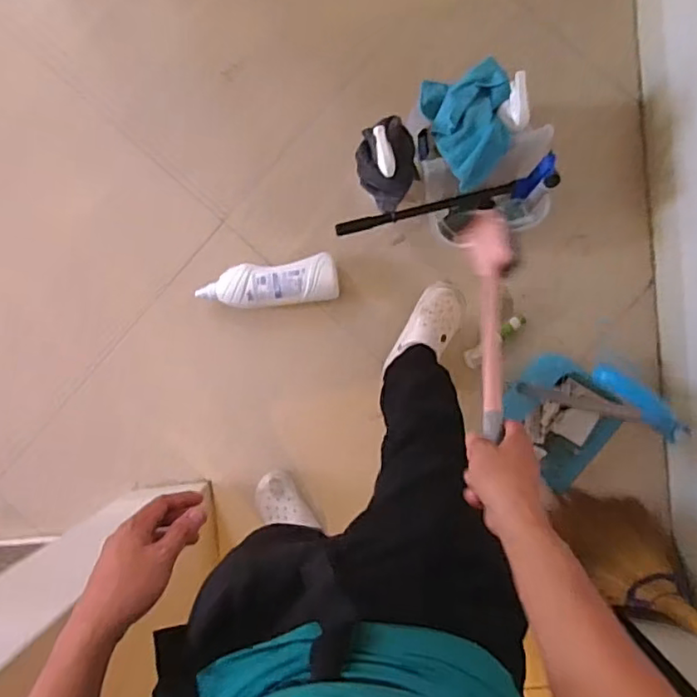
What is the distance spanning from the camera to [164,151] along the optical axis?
1.43 m

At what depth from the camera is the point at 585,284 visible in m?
1.34

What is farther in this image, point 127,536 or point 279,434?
point 279,434

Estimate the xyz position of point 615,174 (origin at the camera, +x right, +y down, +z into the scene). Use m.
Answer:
(0.580, -0.380, 1.258)

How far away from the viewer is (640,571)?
1.21m

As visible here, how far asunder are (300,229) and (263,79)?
39.3 centimetres

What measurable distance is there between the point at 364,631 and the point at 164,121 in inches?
52.42

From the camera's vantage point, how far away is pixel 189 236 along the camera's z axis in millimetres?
1352

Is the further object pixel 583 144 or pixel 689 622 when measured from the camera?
pixel 583 144

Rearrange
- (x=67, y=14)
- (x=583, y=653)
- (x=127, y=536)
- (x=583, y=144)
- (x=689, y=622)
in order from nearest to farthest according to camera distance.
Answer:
(x=583, y=653), (x=127, y=536), (x=689, y=622), (x=583, y=144), (x=67, y=14)

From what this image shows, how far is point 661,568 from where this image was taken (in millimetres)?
1204

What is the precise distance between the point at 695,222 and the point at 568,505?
0.63m

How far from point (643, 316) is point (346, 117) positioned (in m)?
0.82

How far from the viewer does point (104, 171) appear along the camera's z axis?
57.90 inches

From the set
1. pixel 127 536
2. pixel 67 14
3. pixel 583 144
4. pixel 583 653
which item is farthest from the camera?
pixel 67 14

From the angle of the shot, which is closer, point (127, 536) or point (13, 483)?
point (127, 536)

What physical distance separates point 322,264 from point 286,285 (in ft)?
0.29

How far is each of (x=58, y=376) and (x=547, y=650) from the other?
1.43 metres

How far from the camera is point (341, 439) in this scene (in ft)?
4.26

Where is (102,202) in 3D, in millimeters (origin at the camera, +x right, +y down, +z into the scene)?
(-630, -375, 1488)

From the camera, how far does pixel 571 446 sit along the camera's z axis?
1273 millimetres

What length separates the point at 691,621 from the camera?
1052 mm

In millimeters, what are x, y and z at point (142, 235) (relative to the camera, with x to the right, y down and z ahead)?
(-515, -282, 1451)
